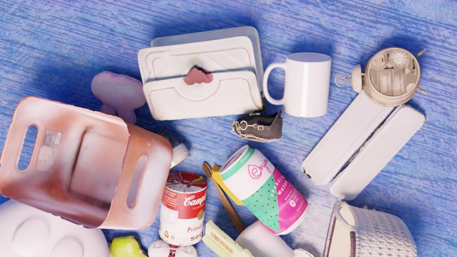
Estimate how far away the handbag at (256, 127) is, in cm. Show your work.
Endpoints: (232, 130), (282, 124)
Actual span ≈ 8.7 cm
Span in pixels = √((282 - 232)² + (130 - 124)²) = 50 px
Focal length ≈ 540 px
Distance = focal length × actual span / span in pixels = 540 × 8.7 / 50 = 94.0 cm
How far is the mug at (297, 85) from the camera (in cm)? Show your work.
Endpoints: (262, 84), (329, 84)
Actual span ≈ 11.3 cm
Span in pixels = 329 - 262 = 67 px
Distance = focal length × actual span / span in pixels = 540 × 11.3 / 67 = 91.1 cm
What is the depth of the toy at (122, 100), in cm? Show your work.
Endpoints: (91, 82), (145, 103)
Actual span ≈ 10.7 cm
Span in pixels = √((145 - 91)² + (103 - 82)²) = 58 px
Distance = focal length × actual span / span in pixels = 540 × 10.7 / 58 = 99.6 cm
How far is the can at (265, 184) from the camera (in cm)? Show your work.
Endpoints: (228, 158), (297, 227)
Actual span ≈ 17.8 cm
Span in pixels = √((297 - 228)² + (227 - 158)²) = 98 px
Distance = focal length × actual span / span in pixels = 540 × 17.8 / 98 = 98.1 cm
